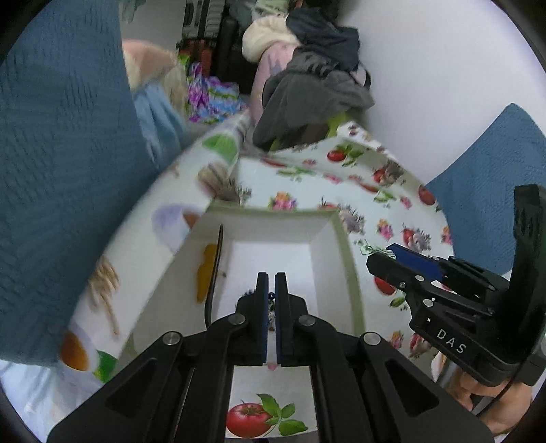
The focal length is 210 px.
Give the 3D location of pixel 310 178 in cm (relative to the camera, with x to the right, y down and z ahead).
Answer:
(8.5, -10.0, 44.0)

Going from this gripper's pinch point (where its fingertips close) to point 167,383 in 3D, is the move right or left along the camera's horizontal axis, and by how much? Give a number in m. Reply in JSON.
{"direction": "left", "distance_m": 0.031}

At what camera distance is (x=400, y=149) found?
0.69 meters

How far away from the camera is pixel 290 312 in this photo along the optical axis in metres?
0.09

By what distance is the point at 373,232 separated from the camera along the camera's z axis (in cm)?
41.5

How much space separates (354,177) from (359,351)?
64.5 cm

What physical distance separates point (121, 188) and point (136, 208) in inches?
3.27

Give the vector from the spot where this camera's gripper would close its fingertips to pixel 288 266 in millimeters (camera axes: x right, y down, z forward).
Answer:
(28, 30, 198)

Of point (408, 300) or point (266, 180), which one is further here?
point (266, 180)

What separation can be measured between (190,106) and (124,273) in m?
1.26

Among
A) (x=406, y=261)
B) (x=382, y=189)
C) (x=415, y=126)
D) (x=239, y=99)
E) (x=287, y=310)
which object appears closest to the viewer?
(x=287, y=310)

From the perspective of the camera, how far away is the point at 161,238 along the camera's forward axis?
16.6cm

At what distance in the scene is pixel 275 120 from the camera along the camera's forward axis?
31.54 inches

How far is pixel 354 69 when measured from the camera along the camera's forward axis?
69.3 centimetres

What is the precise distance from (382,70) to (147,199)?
107.3cm

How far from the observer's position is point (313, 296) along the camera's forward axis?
12.28 inches

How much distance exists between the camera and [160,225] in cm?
17.4

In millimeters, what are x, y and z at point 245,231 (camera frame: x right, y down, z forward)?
(-37, 9, 300)

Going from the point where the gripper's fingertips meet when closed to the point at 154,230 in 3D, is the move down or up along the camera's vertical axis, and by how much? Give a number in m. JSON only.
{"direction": "up", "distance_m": 0.030}

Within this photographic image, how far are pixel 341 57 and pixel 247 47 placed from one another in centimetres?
55.0

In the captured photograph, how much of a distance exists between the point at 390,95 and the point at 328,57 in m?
0.31

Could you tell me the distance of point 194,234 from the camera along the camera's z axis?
0.30 m

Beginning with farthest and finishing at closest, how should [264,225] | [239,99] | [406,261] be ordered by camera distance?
[239,99] → [264,225] → [406,261]

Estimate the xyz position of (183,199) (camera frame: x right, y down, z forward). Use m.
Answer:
(-0.094, -0.028, 0.210)

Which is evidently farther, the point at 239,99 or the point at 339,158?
the point at 239,99

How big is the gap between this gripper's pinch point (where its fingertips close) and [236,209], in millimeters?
131

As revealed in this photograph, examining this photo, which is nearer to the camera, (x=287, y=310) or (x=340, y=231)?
(x=287, y=310)
